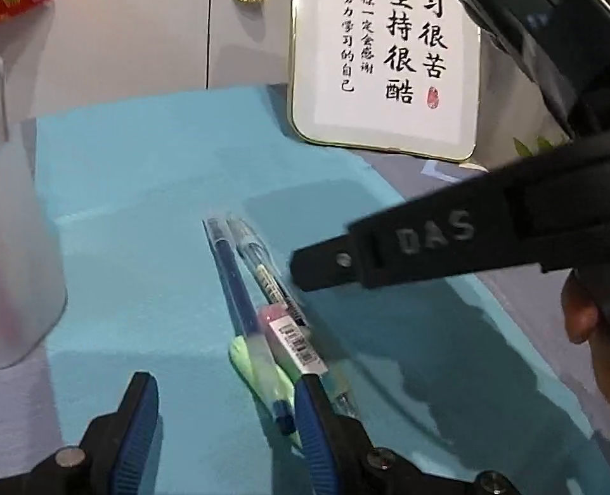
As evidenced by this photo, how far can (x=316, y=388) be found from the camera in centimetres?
11.0

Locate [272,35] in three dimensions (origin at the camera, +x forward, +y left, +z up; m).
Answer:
(0.586, 0.038, 0.358)

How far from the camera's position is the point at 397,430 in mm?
156

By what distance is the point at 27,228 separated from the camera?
12.6 cm

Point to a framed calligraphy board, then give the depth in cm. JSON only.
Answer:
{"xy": [387, 36], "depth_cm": 31.2}

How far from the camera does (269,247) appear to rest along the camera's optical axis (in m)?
0.225

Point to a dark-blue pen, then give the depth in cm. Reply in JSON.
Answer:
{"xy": [229, 284], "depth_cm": 18.9}

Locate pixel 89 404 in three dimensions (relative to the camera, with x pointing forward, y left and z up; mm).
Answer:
(133, 88, -65)

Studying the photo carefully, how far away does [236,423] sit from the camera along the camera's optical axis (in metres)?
0.144

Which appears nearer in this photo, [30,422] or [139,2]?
[30,422]

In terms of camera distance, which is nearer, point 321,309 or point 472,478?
point 472,478

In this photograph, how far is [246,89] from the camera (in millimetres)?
407

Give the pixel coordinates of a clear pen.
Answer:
[264, 274]

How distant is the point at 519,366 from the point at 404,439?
0.313 ft

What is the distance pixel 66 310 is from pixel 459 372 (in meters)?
0.204

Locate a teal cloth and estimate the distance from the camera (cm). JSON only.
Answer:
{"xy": [153, 264], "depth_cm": 19.8}

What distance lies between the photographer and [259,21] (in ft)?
1.831

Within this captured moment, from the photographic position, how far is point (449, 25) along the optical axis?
32.1cm

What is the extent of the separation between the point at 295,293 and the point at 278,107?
0.244 m

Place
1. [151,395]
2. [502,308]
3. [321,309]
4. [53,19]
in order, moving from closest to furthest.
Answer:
[151,395] < [321,309] < [502,308] < [53,19]

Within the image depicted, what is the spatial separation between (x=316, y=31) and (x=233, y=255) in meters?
0.218
